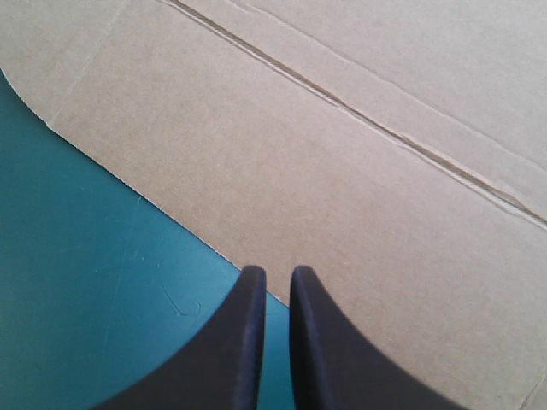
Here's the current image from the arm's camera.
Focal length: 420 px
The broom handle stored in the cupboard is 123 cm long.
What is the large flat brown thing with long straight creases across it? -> It is a piece of cardboard.
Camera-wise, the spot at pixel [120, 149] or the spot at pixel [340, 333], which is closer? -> the spot at pixel [340, 333]
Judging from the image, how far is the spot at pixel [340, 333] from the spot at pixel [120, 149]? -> approximately 18.9cm
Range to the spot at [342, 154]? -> approximately 23.4cm
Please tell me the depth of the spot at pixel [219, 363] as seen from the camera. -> approximately 7.2cm
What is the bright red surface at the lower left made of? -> The surface at the lower left is not red but teal blue.
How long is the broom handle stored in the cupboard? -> 123 cm
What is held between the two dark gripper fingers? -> Nothing
